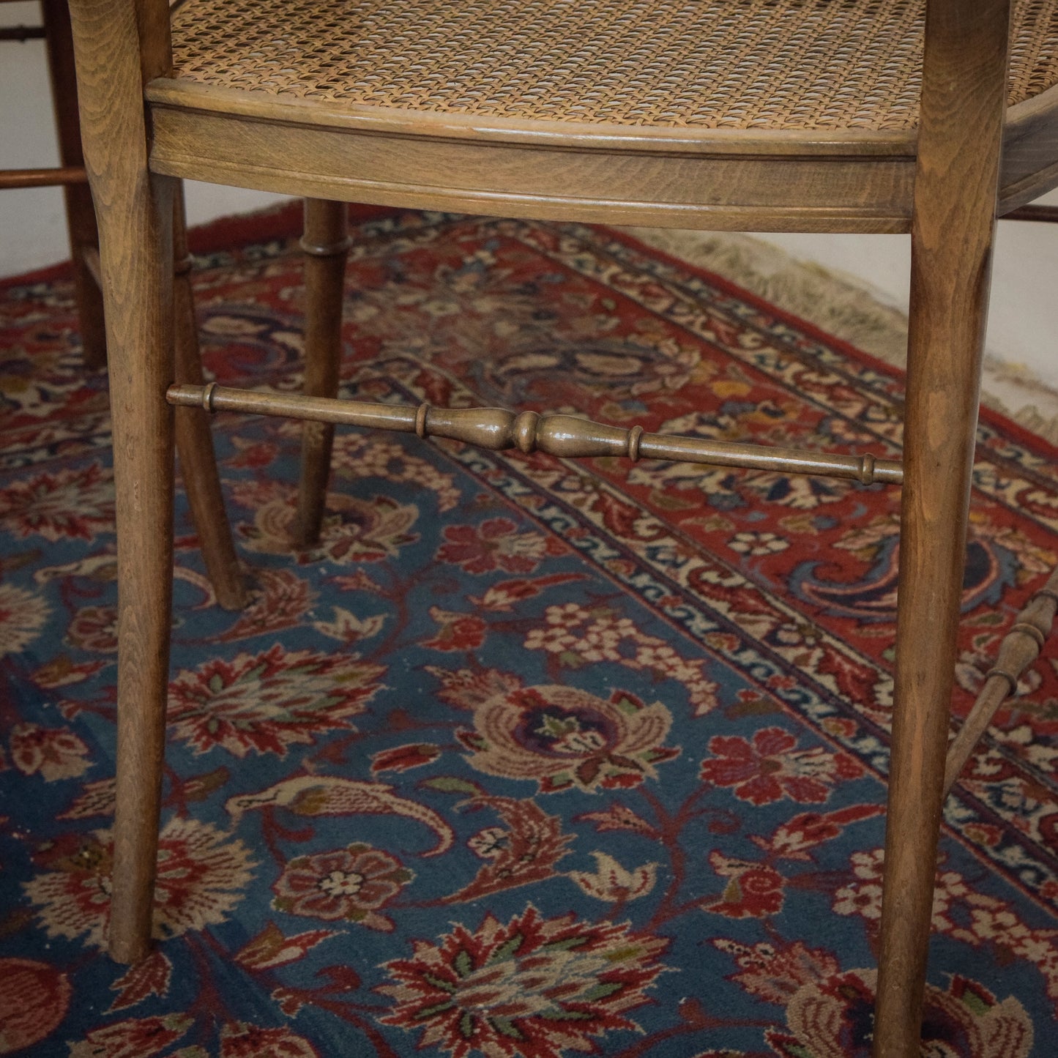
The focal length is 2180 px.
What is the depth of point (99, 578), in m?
1.581
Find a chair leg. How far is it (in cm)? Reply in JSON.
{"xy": [142, 537], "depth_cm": 116.1}
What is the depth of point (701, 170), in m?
1.027
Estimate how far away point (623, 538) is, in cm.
164.2
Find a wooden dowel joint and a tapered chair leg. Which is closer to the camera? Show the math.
Wooden dowel joint: at (537, 435), depth ≈ 112.9 cm
Tapered chair leg: at (201, 439), depth ≈ 147.3 cm
Comparison: 112.9 < 147.3
Closer: wooden dowel joint
